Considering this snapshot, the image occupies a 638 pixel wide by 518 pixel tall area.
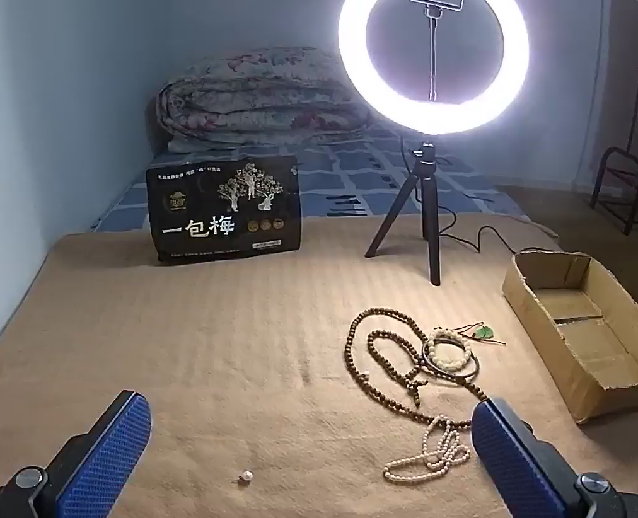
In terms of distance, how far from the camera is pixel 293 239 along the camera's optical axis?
624 mm

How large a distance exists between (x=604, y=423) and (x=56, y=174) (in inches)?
37.62

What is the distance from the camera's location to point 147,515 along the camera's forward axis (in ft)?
0.824

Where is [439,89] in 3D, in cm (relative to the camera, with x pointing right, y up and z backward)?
(16.4, 23.3, -47.7)

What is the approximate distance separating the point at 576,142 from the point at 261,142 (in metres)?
1.792

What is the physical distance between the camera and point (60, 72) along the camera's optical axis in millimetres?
594

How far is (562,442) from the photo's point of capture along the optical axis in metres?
0.310

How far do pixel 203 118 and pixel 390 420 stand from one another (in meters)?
1.097

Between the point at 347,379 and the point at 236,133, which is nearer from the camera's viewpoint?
the point at 347,379

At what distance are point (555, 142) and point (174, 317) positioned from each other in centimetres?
215.2

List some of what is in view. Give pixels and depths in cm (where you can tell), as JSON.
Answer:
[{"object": "pearl strand", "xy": [432, 456]}, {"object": "tripod", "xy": [432, 46], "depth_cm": 43.8}, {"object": "black printed bag", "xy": [224, 210], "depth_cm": 58.0}, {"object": "loose pearl", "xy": [247, 478], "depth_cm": 29.5}, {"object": "folded quilt", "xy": [256, 97], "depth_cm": 115.5}]

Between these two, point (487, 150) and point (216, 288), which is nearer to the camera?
point (216, 288)

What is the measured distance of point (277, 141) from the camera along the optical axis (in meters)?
1.238

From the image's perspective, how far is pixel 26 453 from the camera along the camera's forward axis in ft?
0.907

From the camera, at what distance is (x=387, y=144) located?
4.217 ft

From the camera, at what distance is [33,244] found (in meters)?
0.549

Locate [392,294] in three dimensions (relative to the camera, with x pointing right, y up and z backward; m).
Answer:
(0.102, -0.049, -0.533)

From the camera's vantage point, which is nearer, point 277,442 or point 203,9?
point 277,442
